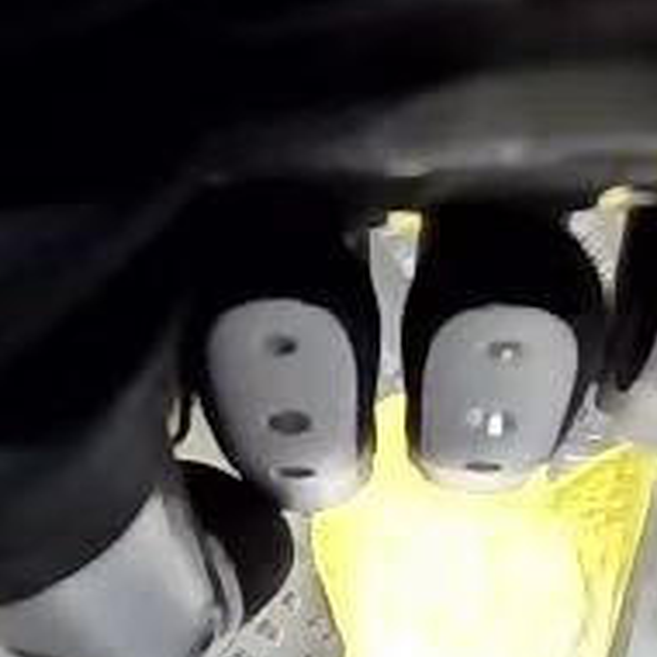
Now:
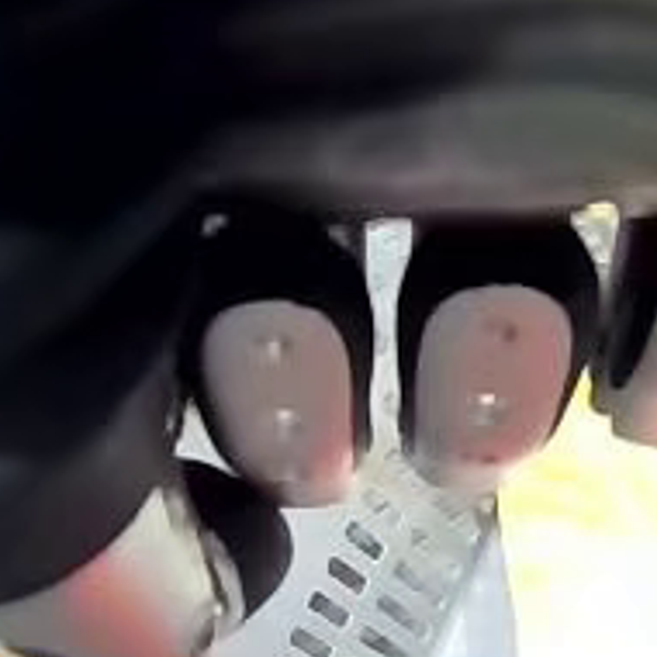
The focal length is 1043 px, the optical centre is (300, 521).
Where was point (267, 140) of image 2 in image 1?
on the gripper
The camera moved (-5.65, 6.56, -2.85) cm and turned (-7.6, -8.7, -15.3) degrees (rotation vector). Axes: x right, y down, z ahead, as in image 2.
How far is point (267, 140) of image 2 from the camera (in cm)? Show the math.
Same point in image 1: it moves with the camera, so can't triangulate
Depth ≈ 6.7 cm
